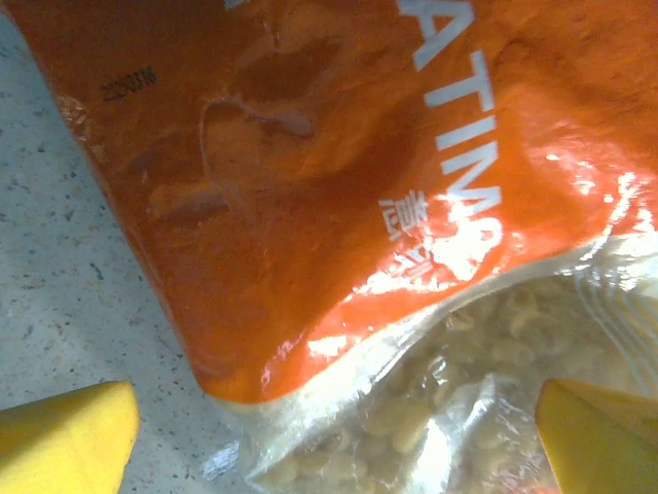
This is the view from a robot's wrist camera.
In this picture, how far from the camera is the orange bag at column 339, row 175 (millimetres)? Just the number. 97
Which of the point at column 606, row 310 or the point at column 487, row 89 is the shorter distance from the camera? point at column 487, row 89
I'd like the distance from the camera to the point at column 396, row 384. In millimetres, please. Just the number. 144
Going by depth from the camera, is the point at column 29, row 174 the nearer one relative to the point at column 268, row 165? No.
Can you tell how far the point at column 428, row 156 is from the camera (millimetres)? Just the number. 96
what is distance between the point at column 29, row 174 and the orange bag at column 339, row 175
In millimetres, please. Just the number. 128
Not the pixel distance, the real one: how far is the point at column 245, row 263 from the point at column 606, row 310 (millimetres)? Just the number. 127
